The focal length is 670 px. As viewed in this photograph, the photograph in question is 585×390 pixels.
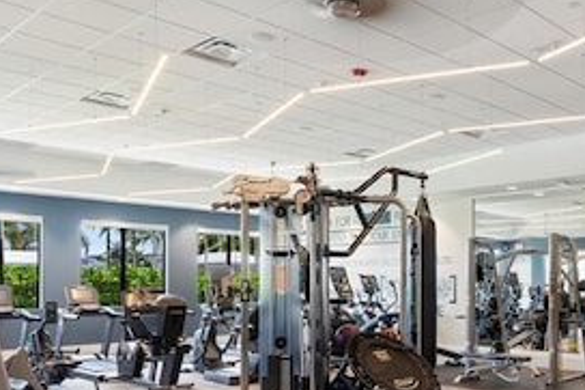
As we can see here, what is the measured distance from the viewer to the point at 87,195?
13487 mm

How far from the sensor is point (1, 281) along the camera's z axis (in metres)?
13.1

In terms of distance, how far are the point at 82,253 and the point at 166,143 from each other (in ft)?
13.4

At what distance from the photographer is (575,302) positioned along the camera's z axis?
8.40 meters

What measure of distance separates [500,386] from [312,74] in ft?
14.4

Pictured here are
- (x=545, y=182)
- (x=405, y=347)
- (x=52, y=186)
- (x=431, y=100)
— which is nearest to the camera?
(x=405, y=347)

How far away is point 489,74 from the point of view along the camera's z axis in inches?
274

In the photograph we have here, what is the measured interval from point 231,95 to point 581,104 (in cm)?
421

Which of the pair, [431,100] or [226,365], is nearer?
[431,100]

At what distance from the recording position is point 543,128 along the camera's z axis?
29.8ft

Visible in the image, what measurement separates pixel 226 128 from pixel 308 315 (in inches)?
194

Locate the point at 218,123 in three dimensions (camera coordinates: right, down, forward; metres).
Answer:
(-0.95, -0.94, 9.67)

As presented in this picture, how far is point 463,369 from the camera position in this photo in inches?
377

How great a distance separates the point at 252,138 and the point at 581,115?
4883 millimetres

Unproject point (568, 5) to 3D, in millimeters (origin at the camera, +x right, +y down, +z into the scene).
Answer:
(2228, -1516, 5261)

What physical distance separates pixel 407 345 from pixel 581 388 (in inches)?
121

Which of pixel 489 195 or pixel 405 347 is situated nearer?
pixel 405 347

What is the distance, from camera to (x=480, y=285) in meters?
9.58

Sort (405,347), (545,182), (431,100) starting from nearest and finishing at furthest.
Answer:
(405,347) < (431,100) < (545,182)

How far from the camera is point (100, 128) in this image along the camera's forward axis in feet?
33.9

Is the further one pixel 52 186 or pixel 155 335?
pixel 52 186

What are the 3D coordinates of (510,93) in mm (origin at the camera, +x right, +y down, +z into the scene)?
(2533, -1163, 7557)

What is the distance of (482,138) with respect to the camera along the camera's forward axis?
9.96 metres
